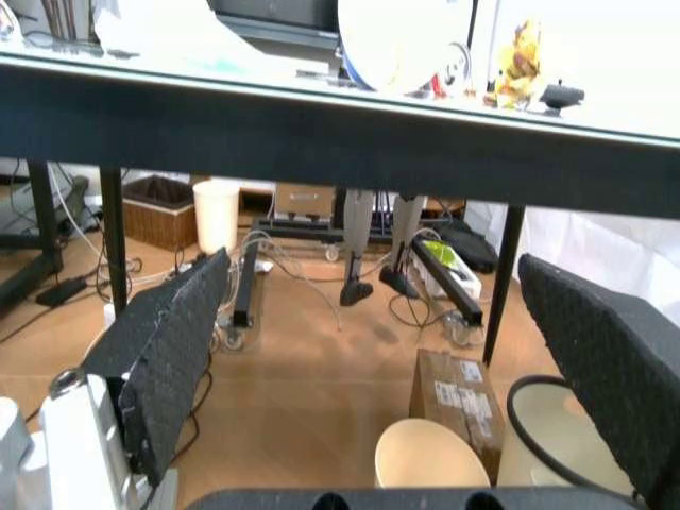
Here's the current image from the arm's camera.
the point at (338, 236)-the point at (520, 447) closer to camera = the point at (520, 447)
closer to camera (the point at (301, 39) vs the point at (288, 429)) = the point at (288, 429)
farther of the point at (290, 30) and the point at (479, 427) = the point at (290, 30)
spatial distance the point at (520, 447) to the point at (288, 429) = 70 centimeters
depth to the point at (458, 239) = 222 centimeters
